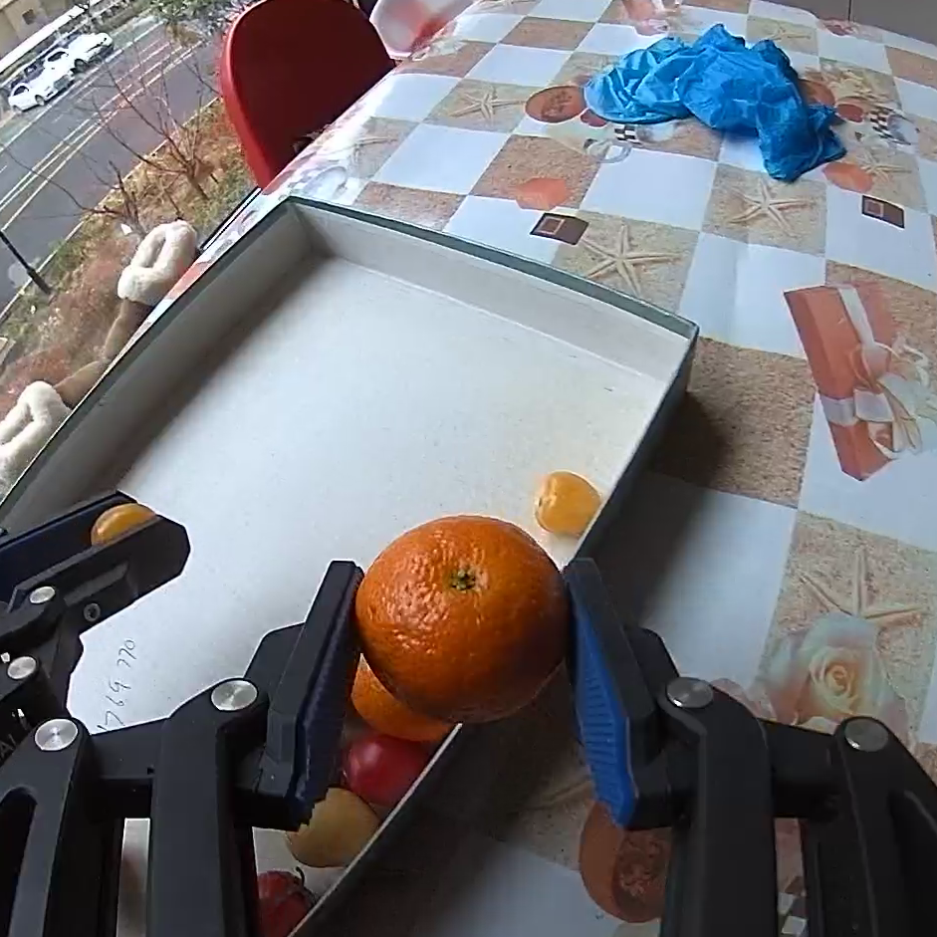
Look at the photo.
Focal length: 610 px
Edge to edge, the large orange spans 35 mm.
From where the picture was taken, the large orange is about 91 mm away.
